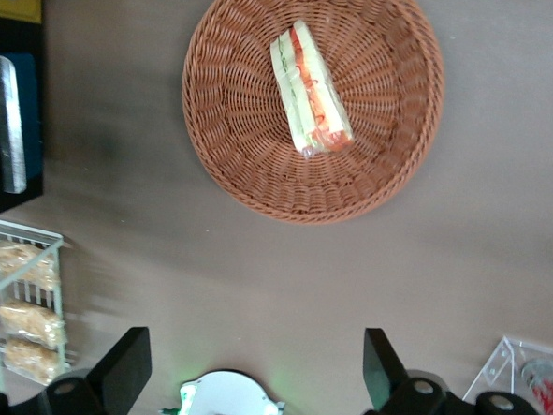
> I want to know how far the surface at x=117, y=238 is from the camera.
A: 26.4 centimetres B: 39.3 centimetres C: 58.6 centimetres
C
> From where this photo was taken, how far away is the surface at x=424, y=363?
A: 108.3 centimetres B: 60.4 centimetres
B
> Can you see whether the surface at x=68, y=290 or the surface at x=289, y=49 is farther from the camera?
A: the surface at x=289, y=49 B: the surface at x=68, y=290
B
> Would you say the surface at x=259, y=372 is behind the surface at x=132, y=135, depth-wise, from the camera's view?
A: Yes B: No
A
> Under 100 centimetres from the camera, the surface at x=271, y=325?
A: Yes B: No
A
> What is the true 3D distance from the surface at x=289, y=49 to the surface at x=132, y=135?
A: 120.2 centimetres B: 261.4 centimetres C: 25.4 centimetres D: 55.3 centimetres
C
